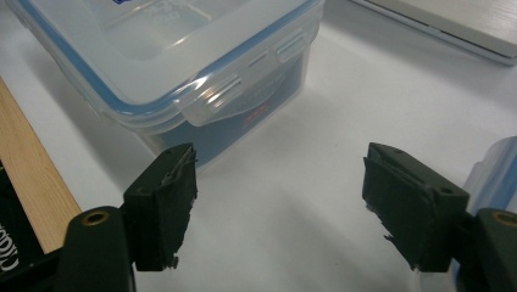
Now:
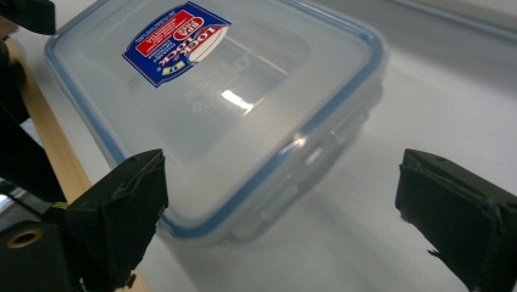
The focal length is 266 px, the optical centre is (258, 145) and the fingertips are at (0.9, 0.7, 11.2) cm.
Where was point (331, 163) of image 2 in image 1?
[274, 102]
